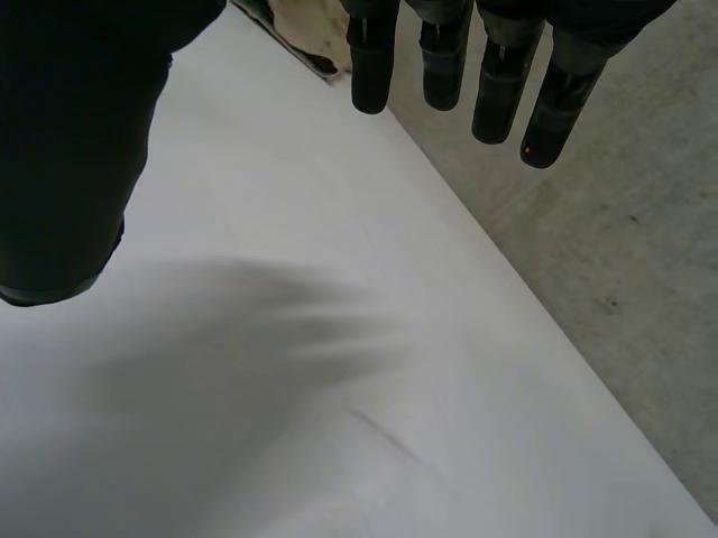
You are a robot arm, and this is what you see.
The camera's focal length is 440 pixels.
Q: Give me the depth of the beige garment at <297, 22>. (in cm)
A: 61.4 cm
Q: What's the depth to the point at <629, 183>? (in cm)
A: 60.2 cm
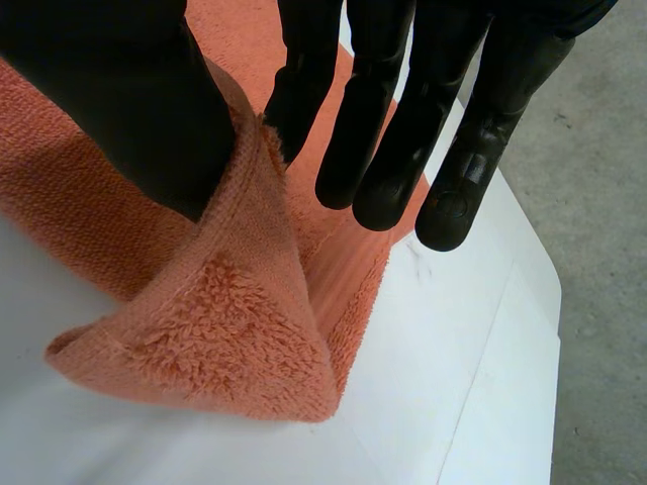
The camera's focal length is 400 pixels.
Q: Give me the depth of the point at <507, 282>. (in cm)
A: 45.8 cm
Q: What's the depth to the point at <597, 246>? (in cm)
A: 60.7 cm
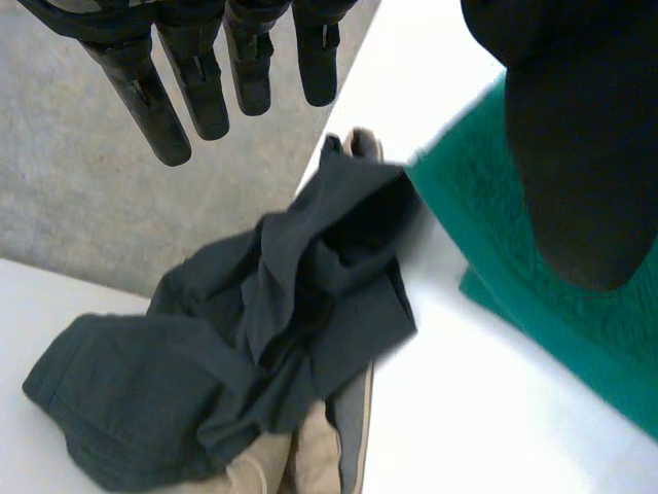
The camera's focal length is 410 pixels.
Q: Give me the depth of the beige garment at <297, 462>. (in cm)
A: 29.2 cm
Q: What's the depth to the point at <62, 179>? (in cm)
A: 54.0 cm
